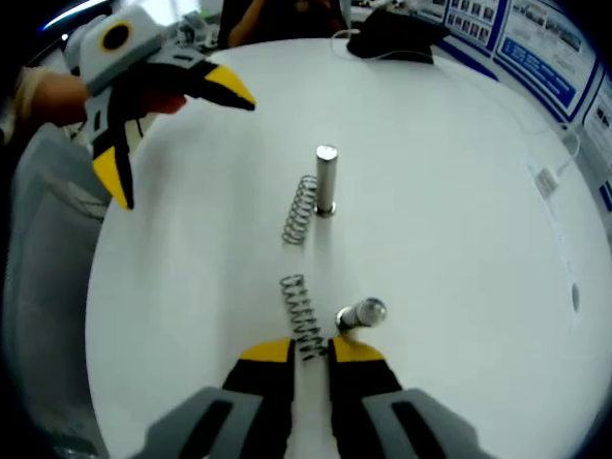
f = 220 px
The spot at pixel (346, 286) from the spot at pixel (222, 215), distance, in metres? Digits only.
0.107
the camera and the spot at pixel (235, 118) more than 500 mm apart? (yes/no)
No.
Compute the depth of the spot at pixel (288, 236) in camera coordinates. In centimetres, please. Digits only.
15.0
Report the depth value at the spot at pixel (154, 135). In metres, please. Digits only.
0.229
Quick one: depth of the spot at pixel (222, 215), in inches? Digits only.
6.4
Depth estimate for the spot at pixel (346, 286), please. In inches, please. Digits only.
5.3
